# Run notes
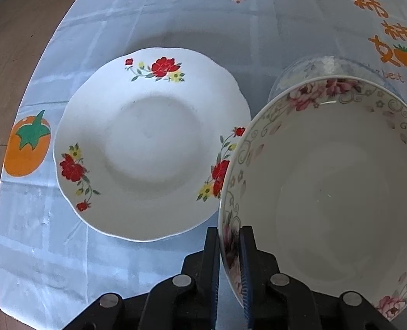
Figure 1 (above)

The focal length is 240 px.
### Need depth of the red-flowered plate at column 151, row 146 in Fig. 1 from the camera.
0.214 m

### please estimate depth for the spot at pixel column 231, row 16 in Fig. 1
0.261 m

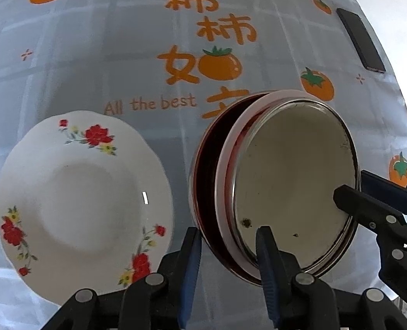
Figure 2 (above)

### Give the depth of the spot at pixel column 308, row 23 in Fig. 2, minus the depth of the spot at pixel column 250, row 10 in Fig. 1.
0.073 m

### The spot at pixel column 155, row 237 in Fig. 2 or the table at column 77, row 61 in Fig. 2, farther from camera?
the table at column 77, row 61 in Fig. 2

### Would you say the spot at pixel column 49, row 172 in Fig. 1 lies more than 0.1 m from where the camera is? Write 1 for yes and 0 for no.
1

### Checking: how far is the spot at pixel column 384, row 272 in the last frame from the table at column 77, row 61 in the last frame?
0.350 m

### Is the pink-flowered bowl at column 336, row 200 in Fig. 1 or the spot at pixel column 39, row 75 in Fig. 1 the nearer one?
the pink-flowered bowl at column 336, row 200 in Fig. 1

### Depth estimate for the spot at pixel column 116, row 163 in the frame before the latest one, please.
0.210 m

